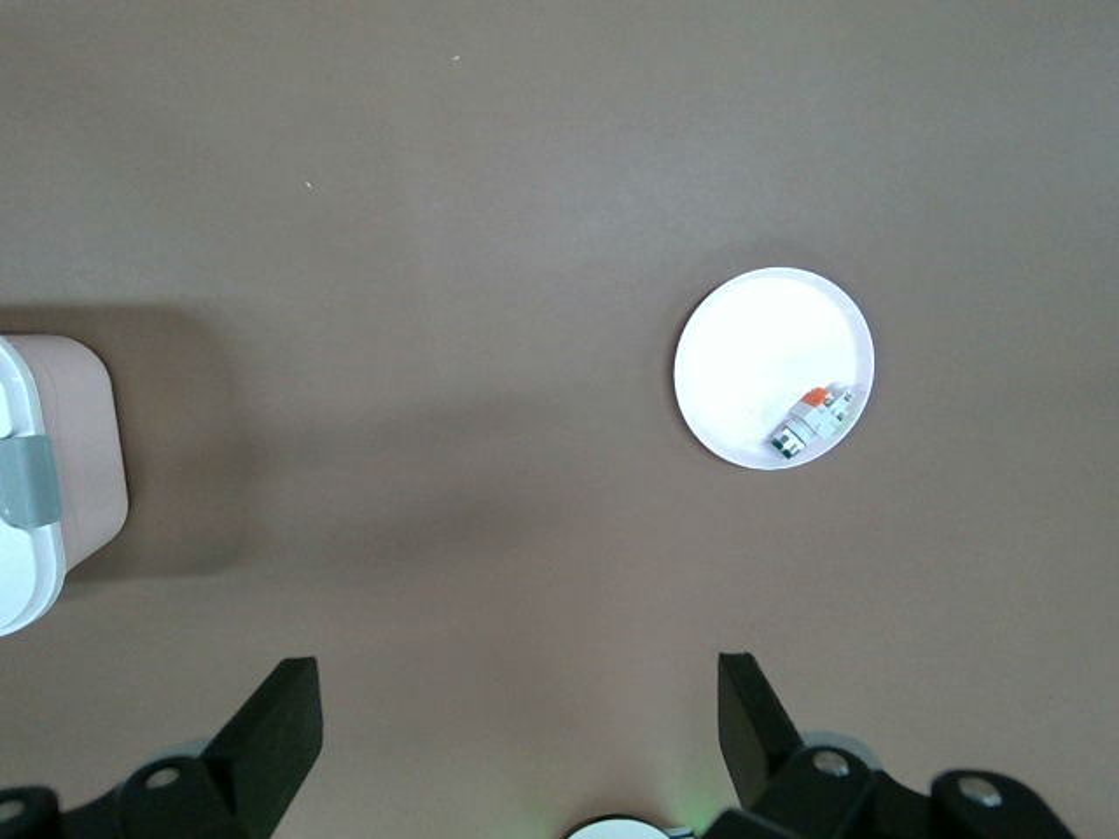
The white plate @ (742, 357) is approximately 19 centimetres in width.
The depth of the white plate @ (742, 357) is 62 centimetres.
